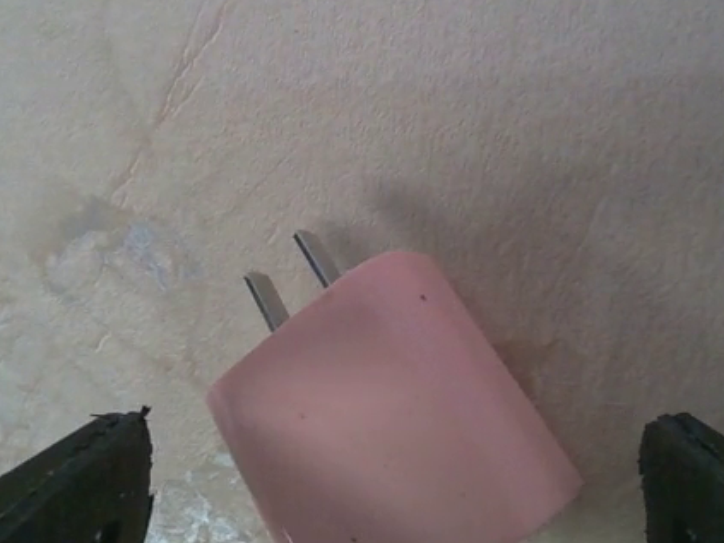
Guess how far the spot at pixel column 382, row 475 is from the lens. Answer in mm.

95 millimeters

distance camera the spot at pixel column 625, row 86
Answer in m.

0.105 meters

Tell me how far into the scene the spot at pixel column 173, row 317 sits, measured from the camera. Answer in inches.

5.7 inches

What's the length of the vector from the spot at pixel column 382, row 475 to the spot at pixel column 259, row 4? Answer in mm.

99 millimeters

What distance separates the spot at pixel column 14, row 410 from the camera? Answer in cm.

16.7 centimeters

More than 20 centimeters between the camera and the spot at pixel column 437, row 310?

nope

